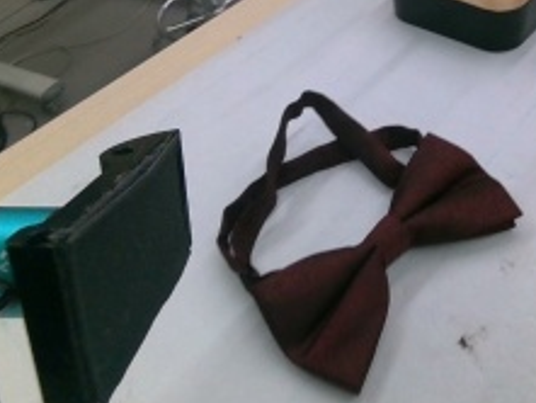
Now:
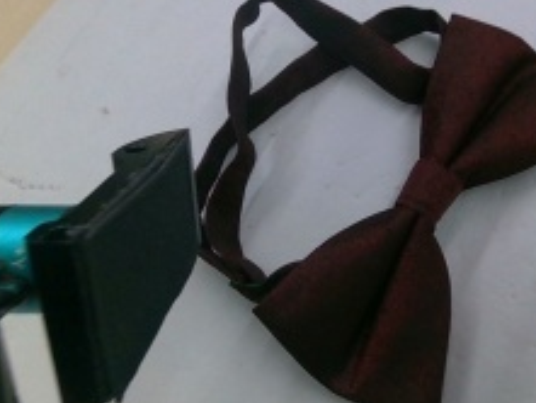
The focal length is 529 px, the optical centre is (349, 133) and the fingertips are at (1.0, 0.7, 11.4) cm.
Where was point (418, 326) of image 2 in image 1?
[360, 321]
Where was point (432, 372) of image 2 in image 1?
[364, 356]
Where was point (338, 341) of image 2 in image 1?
[301, 325]
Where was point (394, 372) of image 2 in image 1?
[337, 351]
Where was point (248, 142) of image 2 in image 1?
[274, 194]
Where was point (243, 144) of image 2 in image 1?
[270, 192]
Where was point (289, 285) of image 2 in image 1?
[276, 279]
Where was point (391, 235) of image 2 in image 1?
[354, 257]
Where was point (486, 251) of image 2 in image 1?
[421, 291]
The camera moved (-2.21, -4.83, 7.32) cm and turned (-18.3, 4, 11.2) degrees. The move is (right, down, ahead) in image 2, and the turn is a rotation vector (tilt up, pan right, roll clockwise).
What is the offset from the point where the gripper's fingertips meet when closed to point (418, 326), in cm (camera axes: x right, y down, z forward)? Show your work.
Match in image 1: (360, 321)
Lens distortion: small
Corrected for the turn = (360, 321) rotated by (18.3, -4, -11.2) degrees = (342, 144)
Disparity in y = 144 - 326 = -182 px
Pixels from centre = 144 - 133 = 11 px
Depth = (focal length × move down - pixels from centre × move ahead) / disparity = (529 × (-4.83) - 11 × 7.32) / (-182) = (-2555.07 - 80.52) / (-182) = -2635.59 / (-182) = 14.5 cm
Right of the camera = (x - centre x) × depth / focal length = (418 - 349) × 14.5 / 529 = 1.9 cm
Down from the camera = (y - centre y) × depth / focal length = (326 - 133) × 14.5 / 529 = 5.3 cm
Offset = (right, down, depth) - fingertips = (1.9, 5.3, 14.5) - (1.0, 0.7, 11.4) = (0.9, 4.6, 3.1) cm
Between the fingers? no
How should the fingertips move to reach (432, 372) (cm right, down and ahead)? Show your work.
Match in image 1: (364, 356)
Lens distortion: small
Corrected for the turn = (364, 356) rotated by (18.3, -4, -11.2) degrees = (351, 173)
Disparity in y = 173 - 372 = -199 px
Pixels from centre = 173 - 133 = 40 px
Depth = (focal length × move down - pixels from centre × move ahead) / disparity = (529 × (-4.83) - 40 × 7.32) / (-199) = (-2555.07 - 292.8) / (-199) = -2847.87 / (-199) = 14.3 cm
Right of the camera = (x - centre x) × depth / focal length = (432 - 349) × 14.3 / 529 = 2.2 cm
Down from the camera = (y - centre y) × depth / focal length = (372 - 133) × 14.3 / 529 = 6.5 cm
Offset = (right, down, depth) - fingertips = (2.2, 6.5, 14.3) - (1.0, 0.7, 11.4) = (1.2, 5.8, 2.9) cm
Between the fingers? no
